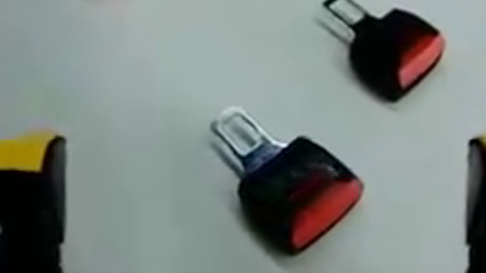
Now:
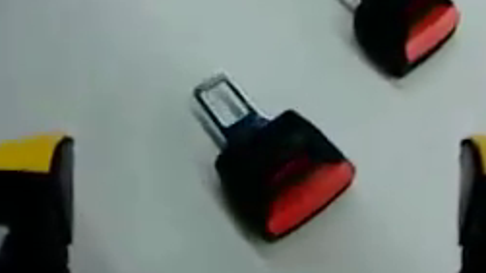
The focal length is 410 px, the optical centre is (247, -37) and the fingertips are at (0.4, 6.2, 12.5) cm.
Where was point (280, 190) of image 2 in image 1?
[297, 209]
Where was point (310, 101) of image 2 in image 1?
[314, 128]
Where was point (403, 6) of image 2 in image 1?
[394, 37]
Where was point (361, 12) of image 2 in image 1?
[355, 45]
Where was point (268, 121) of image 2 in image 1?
[281, 147]
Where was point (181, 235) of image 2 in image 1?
[205, 254]
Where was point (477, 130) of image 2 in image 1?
[483, 132]
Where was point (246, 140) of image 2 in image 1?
[263, 166]
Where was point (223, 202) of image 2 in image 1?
[245, 223]
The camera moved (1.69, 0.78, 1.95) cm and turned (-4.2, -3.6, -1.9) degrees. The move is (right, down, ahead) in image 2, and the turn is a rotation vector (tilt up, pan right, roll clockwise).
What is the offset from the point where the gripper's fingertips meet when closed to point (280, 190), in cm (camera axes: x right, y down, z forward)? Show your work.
In image 1: (297, 209)
Lens distortion: too large to triangulate
Depth by eye ≈ 14.9 cm
Right of the camera ≈ 1.3 cm
Down from the camera ≈ 9.3 cm
Offset = (right, down, depth) − fingertips = (1.3, 9.3, 14.9) − (0.4, 6.2, 12.5) = (0.9, 3.1, 2.4) cm
Between the fingers? no
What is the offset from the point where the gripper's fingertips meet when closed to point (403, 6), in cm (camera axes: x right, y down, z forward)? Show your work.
In image 1: (394, 37)
Lens distortion: small
With the camera's turn undone = (394, 37) rotated by (4.2, 3.6, 1.9) degrees = (420, 13)
Shift in x = 420 − 403 = 17 px
Pixels from centre = 420 − 247 = 173 px
Depth = (focal length × move right − pixels from centre × move ahead) ÷ shift = (410 × 1.69 − 173 × 1.95) ÷ 17 = (692.9 − 337.35) ÷ 17 = 355.55 ÷ 17 = 20.9 cm
Right of the camera ≈ 8.4 cm
Down from the camera ≈ 2.4 cm
Offset = (right, down, depth) − fingertips = (8.4, 2.4, 20.9) − (0.4, 6.2, 12.5) = (8.0, -3.8, 8.4) cm
Between the fingers? no
